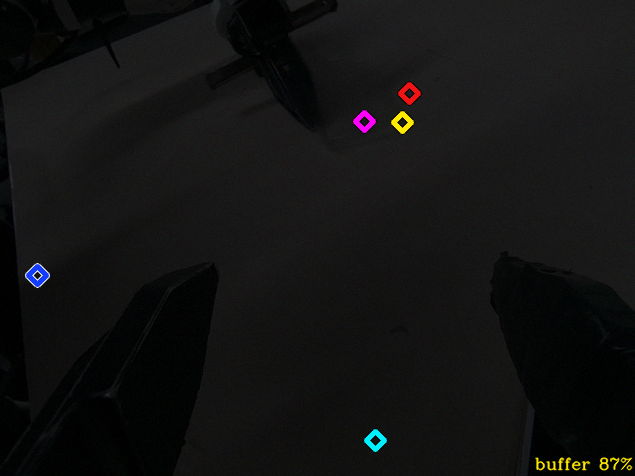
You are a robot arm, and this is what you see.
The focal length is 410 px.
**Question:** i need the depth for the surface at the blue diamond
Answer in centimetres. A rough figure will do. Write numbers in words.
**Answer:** Twenty-seven centimetres

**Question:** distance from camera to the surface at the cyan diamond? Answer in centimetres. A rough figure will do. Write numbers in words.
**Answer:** Sixteen centimetres

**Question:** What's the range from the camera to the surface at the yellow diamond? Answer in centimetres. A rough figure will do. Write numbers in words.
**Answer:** Thirty centimetres

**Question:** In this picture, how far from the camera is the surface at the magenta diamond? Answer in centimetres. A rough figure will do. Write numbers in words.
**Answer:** Thirty-one centimetres

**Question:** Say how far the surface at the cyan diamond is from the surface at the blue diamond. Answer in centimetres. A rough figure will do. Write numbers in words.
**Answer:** Twenty-five centimetres

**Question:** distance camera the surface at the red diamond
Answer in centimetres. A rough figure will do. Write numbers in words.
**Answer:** Thirty-two centimetres

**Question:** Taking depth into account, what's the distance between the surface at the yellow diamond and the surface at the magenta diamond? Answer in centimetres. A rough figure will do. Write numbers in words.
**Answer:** Three centimetres

